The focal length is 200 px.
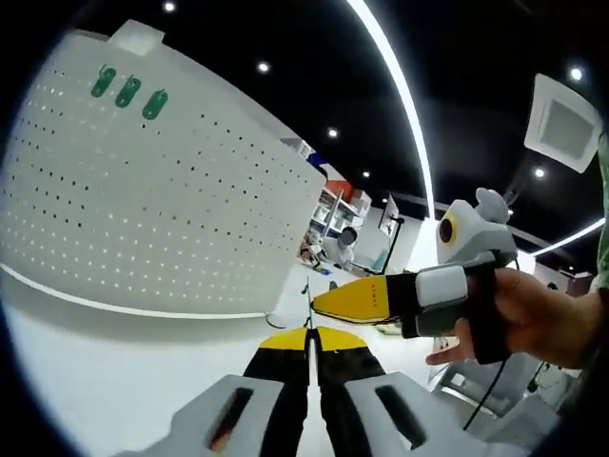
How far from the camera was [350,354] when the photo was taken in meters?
0.07

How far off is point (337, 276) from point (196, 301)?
48.83 inches

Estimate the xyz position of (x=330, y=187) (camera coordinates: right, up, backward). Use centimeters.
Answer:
(48.7, 106.6, -456.6)

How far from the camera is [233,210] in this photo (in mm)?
325

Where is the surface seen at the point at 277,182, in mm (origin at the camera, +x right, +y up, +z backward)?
(-62, 98, -376)

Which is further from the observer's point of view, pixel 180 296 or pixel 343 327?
pixel 343 327

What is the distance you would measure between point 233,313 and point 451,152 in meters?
3.61

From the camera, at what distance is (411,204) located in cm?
511.8

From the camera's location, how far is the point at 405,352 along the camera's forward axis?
0.48m

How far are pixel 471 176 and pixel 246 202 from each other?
4.06 m

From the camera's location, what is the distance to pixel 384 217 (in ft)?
6.21

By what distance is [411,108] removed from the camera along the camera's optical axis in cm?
160.7

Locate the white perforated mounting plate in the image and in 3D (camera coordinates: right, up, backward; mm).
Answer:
(162, 201), at (-210, 45, -229)

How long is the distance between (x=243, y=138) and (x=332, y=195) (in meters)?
3.57

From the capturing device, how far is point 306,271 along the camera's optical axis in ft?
4.00

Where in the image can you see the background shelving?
[335,214]

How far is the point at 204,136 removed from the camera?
24.5cm

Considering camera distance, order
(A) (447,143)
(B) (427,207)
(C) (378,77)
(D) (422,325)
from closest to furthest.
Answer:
(D) (422,325)
(C) (378,77)
(A) (447,143)
(B) (427,207)

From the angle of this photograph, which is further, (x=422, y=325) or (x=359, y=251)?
(x=359, y=251)
